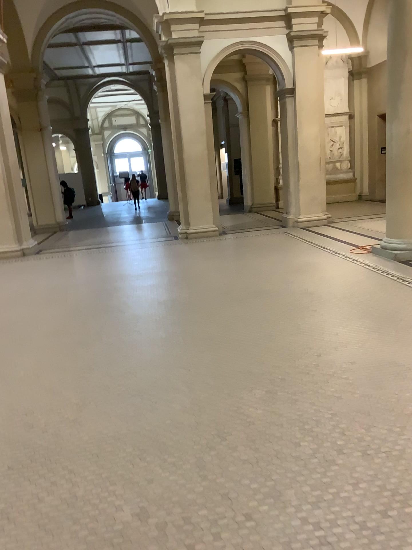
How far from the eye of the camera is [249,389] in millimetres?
3205

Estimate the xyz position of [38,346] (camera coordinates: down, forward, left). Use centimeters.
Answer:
(73, 435, 158)

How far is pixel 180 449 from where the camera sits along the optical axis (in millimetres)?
2582

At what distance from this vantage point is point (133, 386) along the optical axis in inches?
133

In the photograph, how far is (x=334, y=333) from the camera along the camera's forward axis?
4.10 metres

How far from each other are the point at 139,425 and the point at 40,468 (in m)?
0.61

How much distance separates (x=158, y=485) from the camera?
2303mm

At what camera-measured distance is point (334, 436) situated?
2.59 m

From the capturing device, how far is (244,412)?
2.90 m

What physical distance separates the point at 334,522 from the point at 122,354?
242 centimetres

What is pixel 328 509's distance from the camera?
6.77ft

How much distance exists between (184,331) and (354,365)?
1672 millimetres

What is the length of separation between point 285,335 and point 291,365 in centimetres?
63

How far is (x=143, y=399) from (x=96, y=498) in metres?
0.96

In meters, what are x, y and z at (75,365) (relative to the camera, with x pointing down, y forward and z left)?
(0.81, 3.85, 1.10)

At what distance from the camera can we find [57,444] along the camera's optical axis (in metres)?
2.74

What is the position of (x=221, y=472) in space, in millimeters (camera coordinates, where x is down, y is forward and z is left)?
(1049, 2357, -82)

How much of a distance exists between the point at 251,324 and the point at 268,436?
6.23ft
